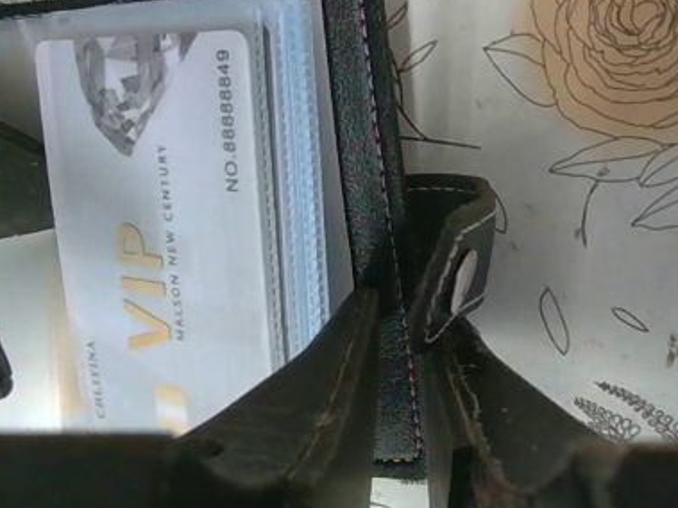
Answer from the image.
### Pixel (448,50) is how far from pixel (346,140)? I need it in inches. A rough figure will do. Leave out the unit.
1

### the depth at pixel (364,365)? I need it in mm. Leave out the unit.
115

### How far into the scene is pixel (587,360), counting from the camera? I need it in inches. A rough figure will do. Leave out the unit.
6

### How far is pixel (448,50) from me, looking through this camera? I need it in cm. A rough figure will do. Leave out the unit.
14

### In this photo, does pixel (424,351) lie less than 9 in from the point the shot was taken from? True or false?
True.

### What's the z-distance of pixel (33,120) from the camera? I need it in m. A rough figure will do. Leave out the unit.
0.18

